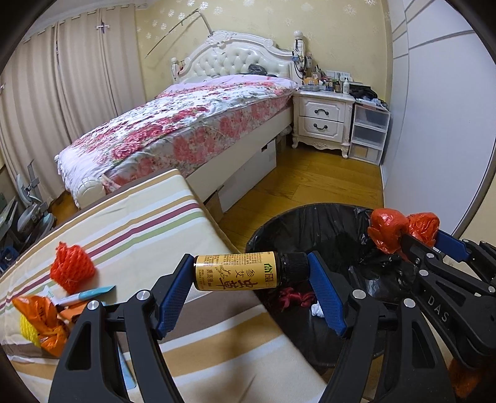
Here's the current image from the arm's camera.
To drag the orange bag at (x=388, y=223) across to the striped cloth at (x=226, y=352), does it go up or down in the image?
down
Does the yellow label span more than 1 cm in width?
yes
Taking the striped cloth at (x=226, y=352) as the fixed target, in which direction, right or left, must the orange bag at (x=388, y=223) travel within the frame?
left
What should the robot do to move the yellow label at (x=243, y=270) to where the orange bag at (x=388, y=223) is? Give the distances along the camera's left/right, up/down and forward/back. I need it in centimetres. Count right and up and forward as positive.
+12.5, +2.3, +2.9
